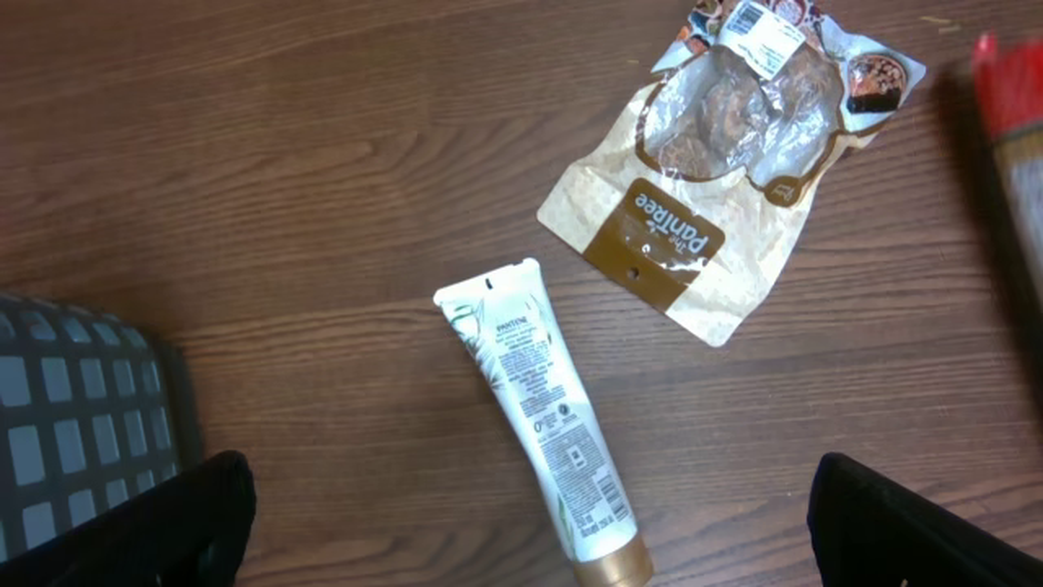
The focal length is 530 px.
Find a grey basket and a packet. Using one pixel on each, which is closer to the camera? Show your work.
Grey basket: pixel (100, 431), depth ≈ 28.3 cm
Packet: pixel (678, 206), depth ≈ 35.5 cm
Comparison: 28.3 < 35.5
Closer: grey basket
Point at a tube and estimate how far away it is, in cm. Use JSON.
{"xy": [497, 310], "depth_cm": 34.5}
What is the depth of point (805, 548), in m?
0.088
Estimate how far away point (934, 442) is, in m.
0.342
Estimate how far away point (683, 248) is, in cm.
36.3
